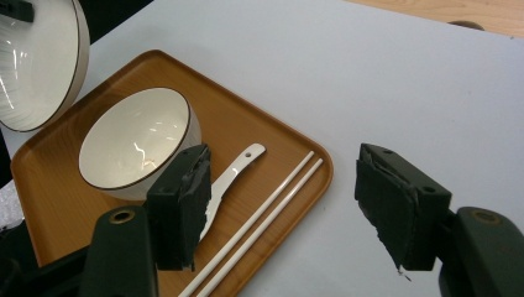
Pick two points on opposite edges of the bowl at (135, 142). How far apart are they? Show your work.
Actual size ≈ 11.1 cm
Edges: (94, 186), (183, 97)
Apparent size = √((183 - 94)² + (186 - 97)²) = 126 px
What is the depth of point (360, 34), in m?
0.34
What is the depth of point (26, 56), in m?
0.34
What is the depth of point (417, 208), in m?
0.07
